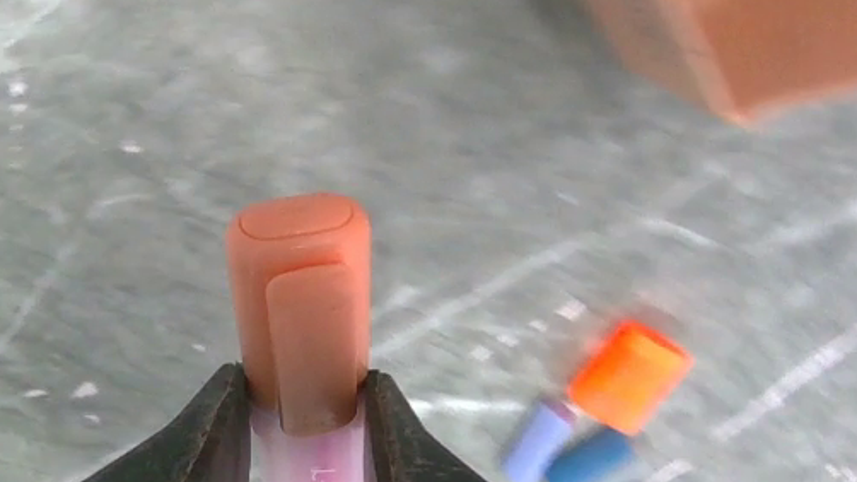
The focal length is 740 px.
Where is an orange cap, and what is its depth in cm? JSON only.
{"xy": [297, 240], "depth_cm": 11.2}
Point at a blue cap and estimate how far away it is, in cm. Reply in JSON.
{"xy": [548, 429], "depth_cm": 24.2}
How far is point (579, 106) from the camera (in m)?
0.190
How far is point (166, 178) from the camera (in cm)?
17.6
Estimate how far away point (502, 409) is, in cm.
24.2
